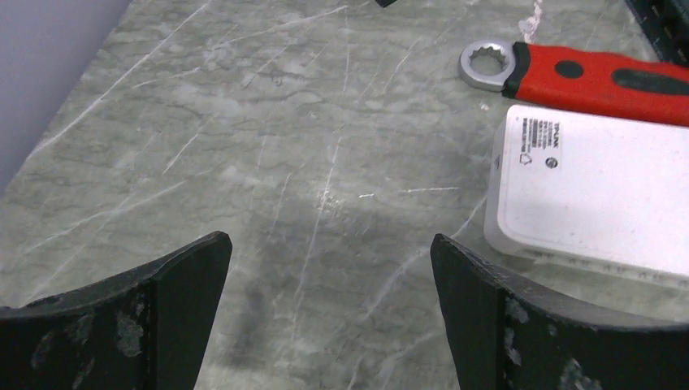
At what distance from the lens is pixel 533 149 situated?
0.162 metres

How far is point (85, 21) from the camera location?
251 mm

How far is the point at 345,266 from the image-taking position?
17.3 centimetres

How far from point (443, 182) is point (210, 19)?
0.640 feet

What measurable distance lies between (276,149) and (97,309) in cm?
14.1

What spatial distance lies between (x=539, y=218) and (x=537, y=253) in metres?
0.018

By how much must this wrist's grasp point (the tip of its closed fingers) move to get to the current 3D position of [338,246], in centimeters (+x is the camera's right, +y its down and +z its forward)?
(0.3, 0.7, 2.8)

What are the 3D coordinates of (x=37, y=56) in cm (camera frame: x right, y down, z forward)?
(-20.1, -9.3, 22.8)

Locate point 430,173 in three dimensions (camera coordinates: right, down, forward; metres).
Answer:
(0.046, -0.013, 0.187)

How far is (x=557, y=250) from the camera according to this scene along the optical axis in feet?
0.479

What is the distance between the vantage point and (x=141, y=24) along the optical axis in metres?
0.248

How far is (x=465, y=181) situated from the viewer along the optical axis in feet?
0.600

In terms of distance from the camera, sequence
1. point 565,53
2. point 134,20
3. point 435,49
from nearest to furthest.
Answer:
point 565,53
point 435,49
point 134,20

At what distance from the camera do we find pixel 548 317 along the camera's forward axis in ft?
0.212

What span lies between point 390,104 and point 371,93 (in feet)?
0.044

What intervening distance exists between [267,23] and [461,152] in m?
0.155

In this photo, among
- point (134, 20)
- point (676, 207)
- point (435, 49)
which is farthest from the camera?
point (134, 20)

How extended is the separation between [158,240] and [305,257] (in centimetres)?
8.2

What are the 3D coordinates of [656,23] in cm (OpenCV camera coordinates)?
(17.8, -9.8, 19.7)

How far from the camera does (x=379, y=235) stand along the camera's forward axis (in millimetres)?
177

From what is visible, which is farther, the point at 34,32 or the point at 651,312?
the point at 34,32

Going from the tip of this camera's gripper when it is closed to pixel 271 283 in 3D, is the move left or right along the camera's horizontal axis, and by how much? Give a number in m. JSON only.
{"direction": "left", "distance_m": 0.029}

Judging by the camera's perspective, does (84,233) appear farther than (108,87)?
No

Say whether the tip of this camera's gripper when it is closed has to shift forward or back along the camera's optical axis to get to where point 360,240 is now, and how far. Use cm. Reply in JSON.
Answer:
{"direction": "forward", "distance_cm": 2.8}

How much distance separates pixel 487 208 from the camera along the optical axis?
165 mm

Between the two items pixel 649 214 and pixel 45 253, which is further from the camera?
pixel 45 253

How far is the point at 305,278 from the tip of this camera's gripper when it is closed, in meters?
0.035
